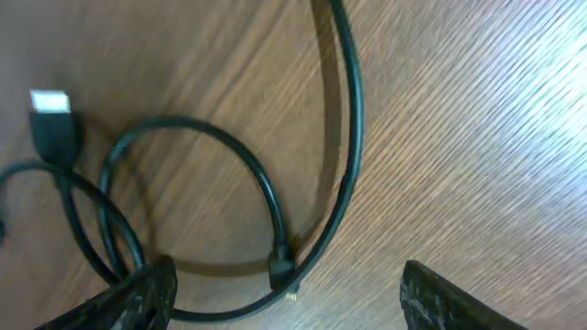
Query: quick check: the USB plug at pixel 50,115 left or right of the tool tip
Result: left
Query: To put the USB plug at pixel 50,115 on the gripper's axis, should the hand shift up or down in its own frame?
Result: up
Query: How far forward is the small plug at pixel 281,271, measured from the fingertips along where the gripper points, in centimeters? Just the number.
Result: 4.8
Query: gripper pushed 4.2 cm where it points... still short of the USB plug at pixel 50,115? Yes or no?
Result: Yes
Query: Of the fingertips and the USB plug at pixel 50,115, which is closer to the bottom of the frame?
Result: The fingertips
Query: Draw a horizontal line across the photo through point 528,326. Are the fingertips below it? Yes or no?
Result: No
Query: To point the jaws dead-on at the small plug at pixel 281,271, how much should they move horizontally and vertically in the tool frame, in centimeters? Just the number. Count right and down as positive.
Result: [-0.5, 4.6]
